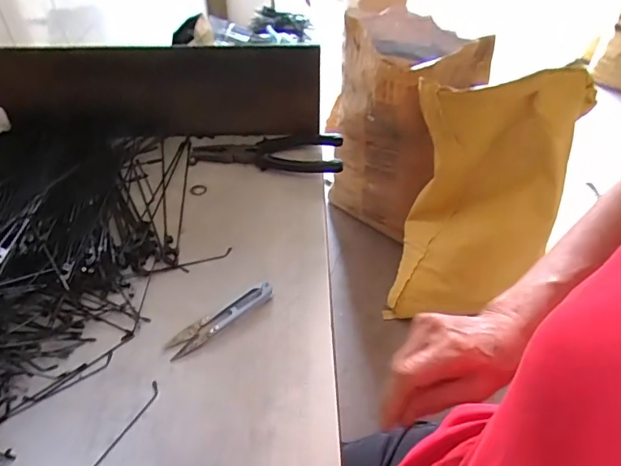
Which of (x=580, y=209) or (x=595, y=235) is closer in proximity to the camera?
(x=595, y=235)

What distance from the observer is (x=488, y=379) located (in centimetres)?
33.4

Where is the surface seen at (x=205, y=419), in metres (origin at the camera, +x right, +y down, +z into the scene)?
(-0.076, 0.134, 0.331)

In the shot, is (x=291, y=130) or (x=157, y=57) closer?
(x=157, y=57)

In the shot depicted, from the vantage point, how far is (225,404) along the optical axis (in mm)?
338

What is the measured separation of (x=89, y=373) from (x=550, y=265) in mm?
385

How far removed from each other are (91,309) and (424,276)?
3.111ft

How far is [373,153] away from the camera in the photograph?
4.063 feet

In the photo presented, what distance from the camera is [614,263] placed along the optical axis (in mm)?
236

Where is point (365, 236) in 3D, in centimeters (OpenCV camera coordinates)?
(17.6, 1.2, 146.3)

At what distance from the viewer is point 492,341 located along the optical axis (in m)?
0.34

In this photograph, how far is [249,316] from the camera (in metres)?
0.39

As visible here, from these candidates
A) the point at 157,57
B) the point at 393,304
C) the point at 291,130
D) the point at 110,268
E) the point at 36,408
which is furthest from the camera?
the point at 393,304

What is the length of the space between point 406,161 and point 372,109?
238 millimetres

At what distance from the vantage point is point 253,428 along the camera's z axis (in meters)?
0.33

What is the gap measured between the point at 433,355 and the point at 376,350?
916 millimetres

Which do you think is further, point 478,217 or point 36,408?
point 478,217

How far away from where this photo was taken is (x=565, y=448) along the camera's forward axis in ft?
0.62

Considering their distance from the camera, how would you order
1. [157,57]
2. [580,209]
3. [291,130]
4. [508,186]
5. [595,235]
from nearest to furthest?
1. [595,235]
2. [157,57]
3. [291,130]
4. [508,186]
5. [580,209]

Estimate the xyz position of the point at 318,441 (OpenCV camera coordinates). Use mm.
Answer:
(6, 146, 321)

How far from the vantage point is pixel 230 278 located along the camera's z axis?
428 millimetres

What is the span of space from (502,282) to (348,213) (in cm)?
52.5

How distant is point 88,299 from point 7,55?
0.32m
